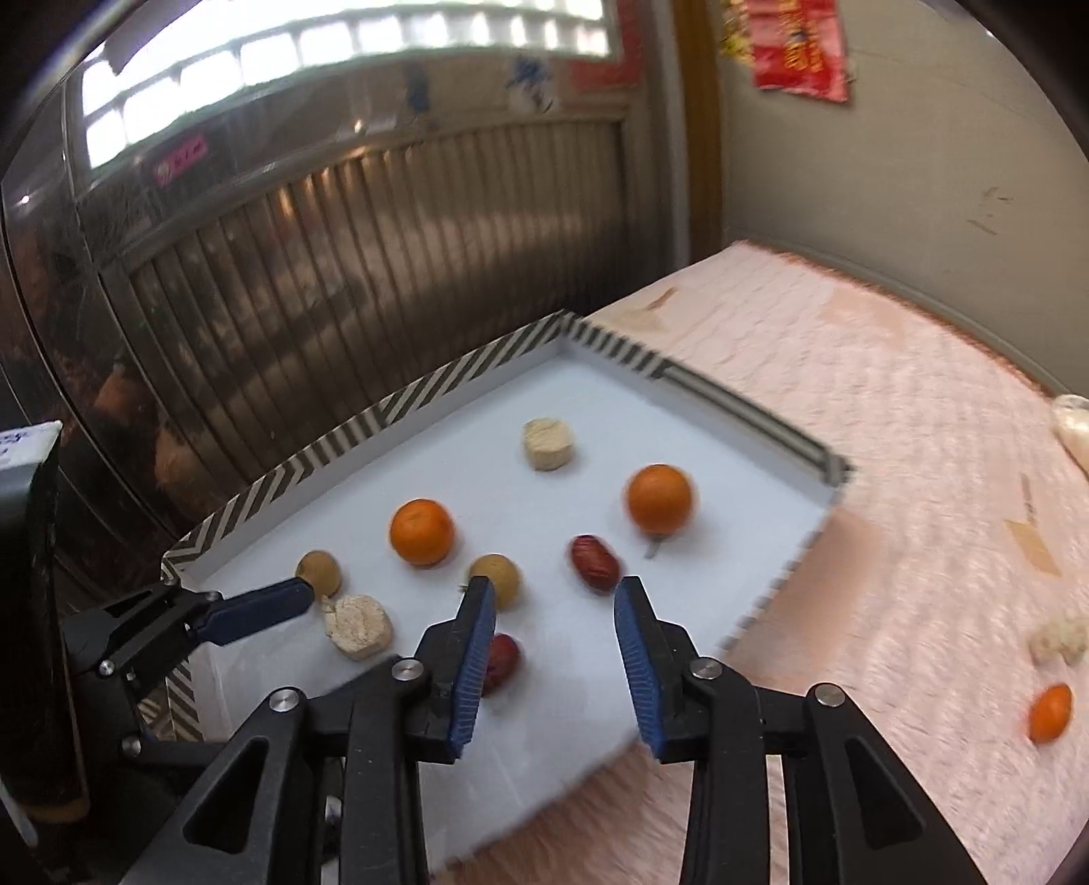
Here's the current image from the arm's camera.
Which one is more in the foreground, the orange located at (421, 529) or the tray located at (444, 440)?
the orange
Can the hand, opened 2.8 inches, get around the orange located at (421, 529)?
yes
